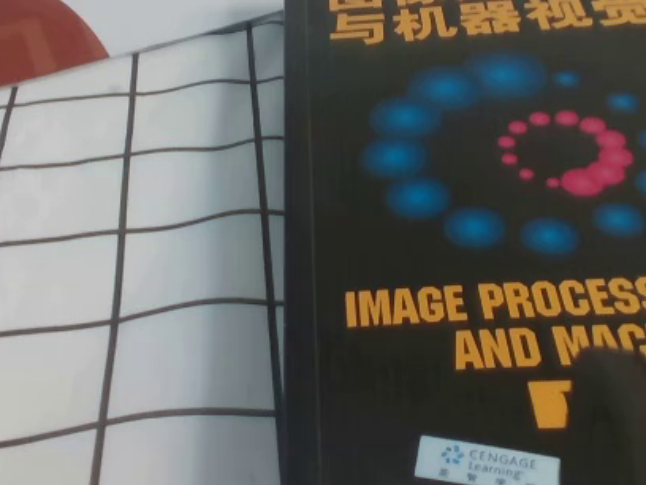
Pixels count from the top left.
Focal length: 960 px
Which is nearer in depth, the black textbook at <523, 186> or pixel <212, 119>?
The black textbook at <523, 186>
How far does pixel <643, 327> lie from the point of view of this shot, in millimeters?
About 244 mm
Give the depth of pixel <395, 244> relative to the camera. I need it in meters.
About 0.268 m
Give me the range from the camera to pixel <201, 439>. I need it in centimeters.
About 26.0 cm
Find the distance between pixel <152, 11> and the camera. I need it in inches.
About 16.6 in
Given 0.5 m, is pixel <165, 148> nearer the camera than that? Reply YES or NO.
YES
